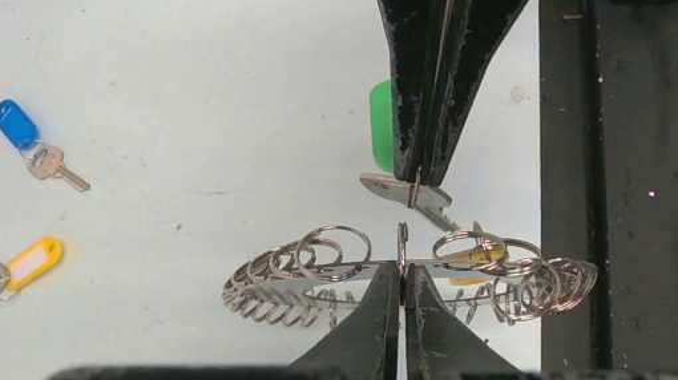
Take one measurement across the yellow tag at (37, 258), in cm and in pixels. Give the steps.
Physical size: about 4.1 cm
Edges: (10, 278), (60, 243)
Apparent size = sqrt((60 - 10)^2 + (278 - 243)^2) = 61 px
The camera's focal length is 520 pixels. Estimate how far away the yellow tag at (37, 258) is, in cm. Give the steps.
Distance from the camera = focal length * physical size / apparent size = 520 * 4.1 / 61 = 35.0 cm
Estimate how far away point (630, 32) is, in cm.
38.5
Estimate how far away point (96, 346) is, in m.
0.34
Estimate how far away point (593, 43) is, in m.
0.39
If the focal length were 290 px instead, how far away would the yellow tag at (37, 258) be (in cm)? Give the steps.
Distance from the camera = focal length * physical size / apparent size = 290 * 4.1 / 61 = 19.5 cm
